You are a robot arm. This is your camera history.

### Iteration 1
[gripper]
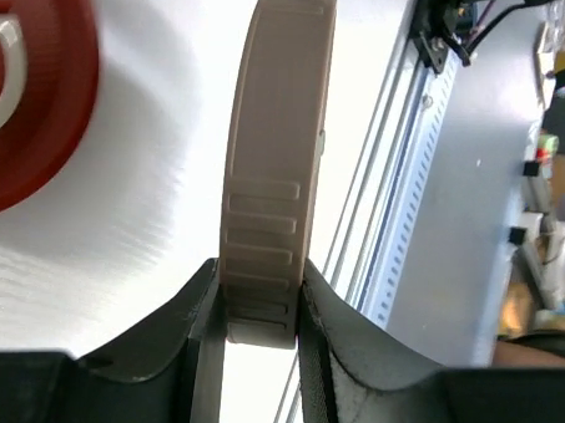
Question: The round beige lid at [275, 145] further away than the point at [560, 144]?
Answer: nope

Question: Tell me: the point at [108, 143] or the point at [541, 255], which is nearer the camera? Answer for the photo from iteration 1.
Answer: point at [108, 143]

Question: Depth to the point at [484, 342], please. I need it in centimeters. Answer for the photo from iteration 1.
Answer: 78.2


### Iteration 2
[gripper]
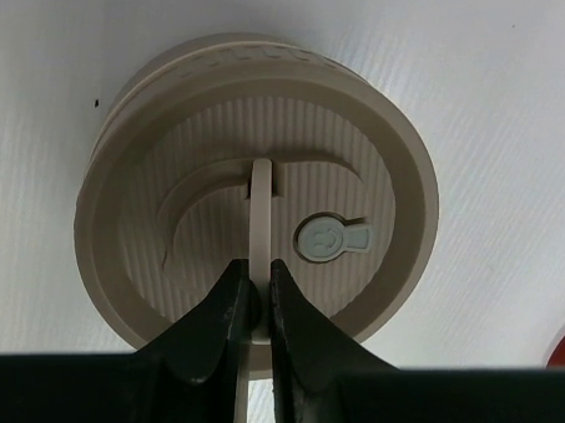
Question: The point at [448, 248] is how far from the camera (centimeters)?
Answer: 26.6

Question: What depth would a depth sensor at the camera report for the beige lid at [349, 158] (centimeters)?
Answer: 15.1

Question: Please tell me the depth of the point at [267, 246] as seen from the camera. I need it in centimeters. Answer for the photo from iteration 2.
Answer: 12.9

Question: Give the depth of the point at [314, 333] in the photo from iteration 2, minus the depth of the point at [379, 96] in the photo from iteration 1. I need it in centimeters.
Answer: -31.4

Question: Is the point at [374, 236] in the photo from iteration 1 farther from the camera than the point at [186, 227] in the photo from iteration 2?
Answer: yep

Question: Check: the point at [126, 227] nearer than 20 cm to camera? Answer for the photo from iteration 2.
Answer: yep

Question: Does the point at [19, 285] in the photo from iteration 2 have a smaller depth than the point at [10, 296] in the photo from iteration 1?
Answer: nope

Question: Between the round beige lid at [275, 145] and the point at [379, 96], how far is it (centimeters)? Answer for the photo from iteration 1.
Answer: 31.4

